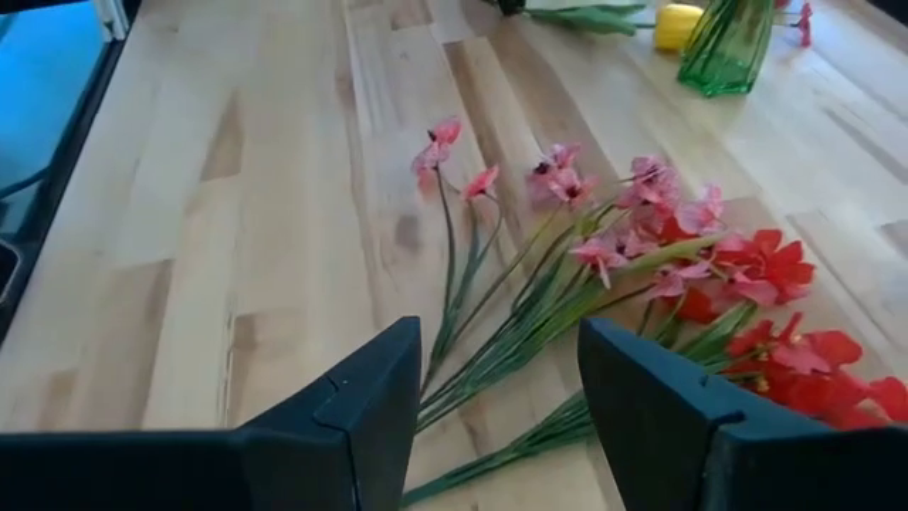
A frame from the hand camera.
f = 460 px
> Which half of the photo, left or right, would you crop off to keep the green vase at (x=729, y=40)?
[1] right
[2] left
2
> Which half of the photo would a careless crop have to discard to lose the yellow flower at (x=683, y=23), left or right?
[1] right
[2] left
1
